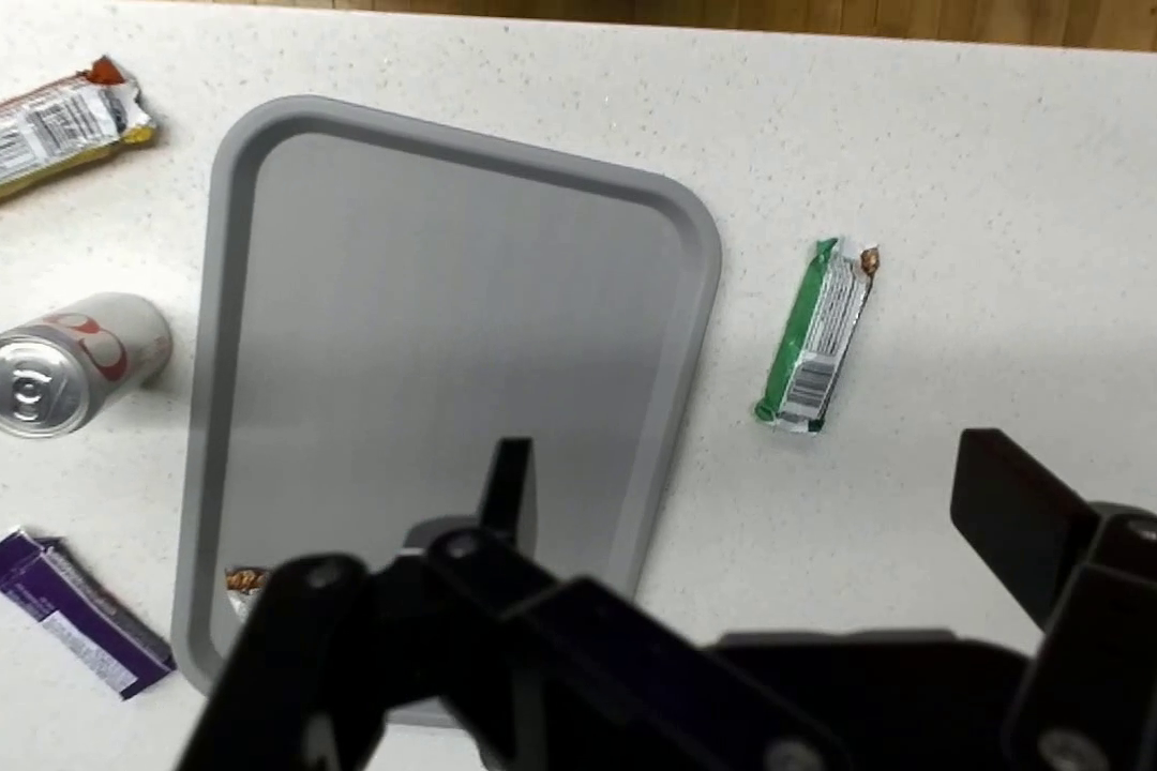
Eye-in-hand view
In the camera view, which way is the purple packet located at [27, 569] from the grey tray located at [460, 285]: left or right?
left
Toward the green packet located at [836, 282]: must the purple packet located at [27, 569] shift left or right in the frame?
right
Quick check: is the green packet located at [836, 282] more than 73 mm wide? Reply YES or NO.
NO
